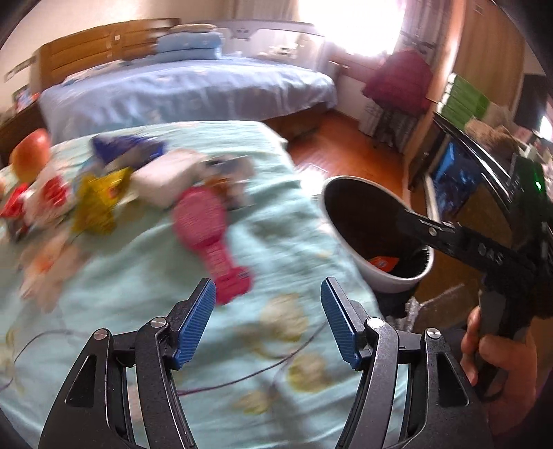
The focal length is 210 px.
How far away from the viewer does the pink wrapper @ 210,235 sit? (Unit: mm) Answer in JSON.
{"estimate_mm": 164}

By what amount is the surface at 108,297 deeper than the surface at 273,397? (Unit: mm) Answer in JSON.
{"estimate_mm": 22}

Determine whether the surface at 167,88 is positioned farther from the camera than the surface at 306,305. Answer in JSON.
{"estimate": true}

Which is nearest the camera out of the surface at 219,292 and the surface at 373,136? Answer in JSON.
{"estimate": "surface at 219,292"}

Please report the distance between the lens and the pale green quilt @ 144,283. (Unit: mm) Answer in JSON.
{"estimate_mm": 142}

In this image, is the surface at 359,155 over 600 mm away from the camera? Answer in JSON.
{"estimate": true}

